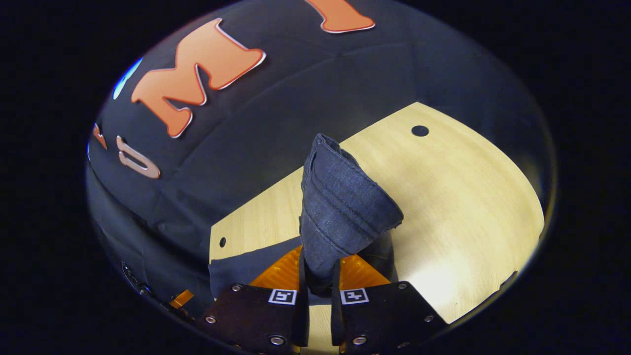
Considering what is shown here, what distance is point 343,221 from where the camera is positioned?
102 mm

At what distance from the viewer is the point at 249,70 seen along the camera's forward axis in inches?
10.19

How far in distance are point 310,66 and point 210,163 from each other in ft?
1.484

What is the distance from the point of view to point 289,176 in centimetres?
57.5

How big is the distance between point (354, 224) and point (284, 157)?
1.485 feet

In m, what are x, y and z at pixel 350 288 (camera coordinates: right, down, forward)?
(0.020, 0.072, 0.072)

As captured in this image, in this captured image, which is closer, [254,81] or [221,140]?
[254,81]

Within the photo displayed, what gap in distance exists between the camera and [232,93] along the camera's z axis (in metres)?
0.295

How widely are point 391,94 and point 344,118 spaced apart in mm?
202

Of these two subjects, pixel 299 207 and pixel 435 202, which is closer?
pixel 435 202

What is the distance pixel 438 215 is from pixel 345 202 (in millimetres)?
276

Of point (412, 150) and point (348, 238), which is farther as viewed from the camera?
point (412, 150)

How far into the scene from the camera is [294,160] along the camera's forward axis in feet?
1.778

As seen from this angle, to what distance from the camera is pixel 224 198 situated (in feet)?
1.940

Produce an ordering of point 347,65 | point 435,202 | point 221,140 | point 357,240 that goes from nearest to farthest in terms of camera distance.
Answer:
point 357,240, point 435,202, point 347,65, point 221,140

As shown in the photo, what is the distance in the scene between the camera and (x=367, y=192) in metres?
0.095

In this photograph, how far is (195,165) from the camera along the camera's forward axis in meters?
0.425

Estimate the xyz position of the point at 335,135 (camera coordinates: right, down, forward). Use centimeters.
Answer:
(6.2, -17.4, 50.3)

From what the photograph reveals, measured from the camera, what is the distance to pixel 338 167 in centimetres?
10.6

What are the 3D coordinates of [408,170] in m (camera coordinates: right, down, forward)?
(0.231, -0.030, 0.349)

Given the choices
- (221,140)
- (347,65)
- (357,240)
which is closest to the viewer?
(357,240)

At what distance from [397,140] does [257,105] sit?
0.417 m

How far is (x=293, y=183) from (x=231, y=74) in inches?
16.97
